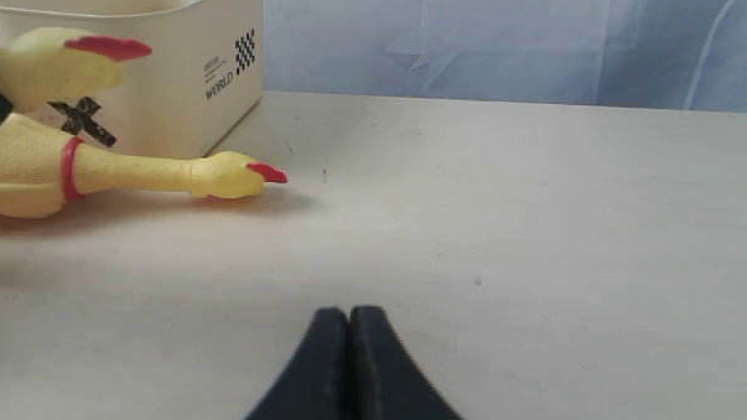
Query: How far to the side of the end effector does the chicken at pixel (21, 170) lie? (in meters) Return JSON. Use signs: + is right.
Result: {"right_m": -0.234}
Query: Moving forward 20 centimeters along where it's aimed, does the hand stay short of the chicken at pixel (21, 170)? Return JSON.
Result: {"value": true}
